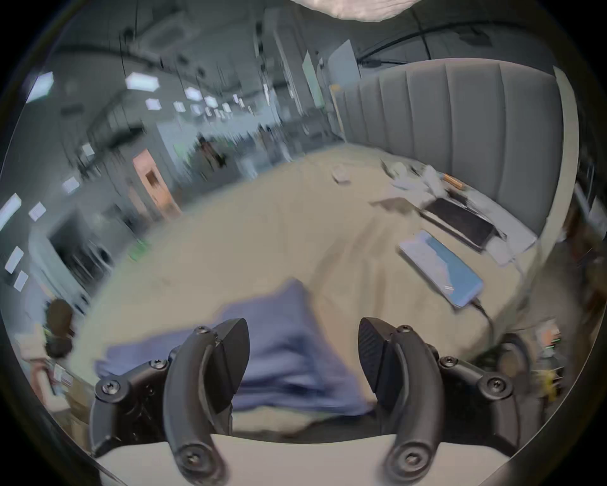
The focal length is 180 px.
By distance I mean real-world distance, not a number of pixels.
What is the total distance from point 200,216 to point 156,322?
65.3cm

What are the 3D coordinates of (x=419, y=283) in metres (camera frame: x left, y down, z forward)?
(-0.176, 0.061, 0.232)

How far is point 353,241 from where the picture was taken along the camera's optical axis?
348 mm

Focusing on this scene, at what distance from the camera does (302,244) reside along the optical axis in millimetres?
395

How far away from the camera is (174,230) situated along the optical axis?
91.6cm

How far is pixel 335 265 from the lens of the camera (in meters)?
0.32

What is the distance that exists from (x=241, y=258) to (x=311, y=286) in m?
0.22

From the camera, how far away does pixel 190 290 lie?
40.6cm

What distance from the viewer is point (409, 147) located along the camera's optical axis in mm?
518

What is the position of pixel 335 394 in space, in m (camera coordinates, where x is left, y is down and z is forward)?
(-0.037, 0.174, 0.157)

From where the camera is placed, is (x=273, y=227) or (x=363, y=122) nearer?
(x=273, y=227)

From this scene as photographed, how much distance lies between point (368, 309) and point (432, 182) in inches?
14.51

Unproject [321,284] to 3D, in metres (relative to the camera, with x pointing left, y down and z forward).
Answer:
(-0.031, 0.070, 0.298)

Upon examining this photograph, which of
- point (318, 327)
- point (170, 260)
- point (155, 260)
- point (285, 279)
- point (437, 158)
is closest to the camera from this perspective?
point (318, 327)

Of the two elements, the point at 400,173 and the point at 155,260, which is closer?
the point at 400,173

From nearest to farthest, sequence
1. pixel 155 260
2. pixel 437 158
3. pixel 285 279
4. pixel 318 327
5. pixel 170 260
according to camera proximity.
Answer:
1. pixel 318 327
2. pixel 285 279
3. pixel 437 158
4. pixel 170 260
5. pixel 155 260

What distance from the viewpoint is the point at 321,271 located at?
318 millimetres

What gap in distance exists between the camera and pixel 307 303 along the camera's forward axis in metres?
0.28

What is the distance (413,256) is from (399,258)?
2.4cm

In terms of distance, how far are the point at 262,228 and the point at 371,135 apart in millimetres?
668

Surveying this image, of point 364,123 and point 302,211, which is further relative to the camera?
point 364,123

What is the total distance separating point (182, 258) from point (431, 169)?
85.4 cm

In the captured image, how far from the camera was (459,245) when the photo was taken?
243mm
